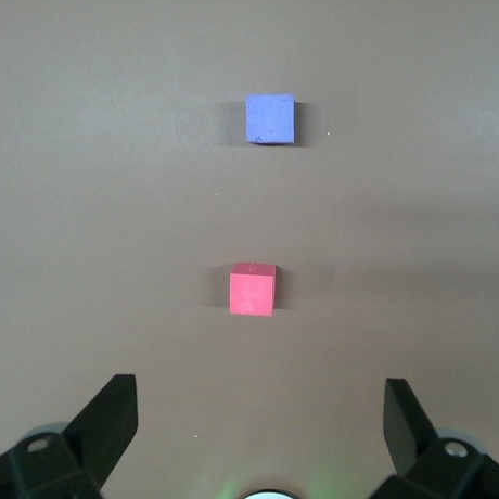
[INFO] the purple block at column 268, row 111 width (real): 6.0 centimetres
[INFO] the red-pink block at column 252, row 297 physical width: 6.2 centimetres
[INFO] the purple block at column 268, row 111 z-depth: 53.7 centimetres
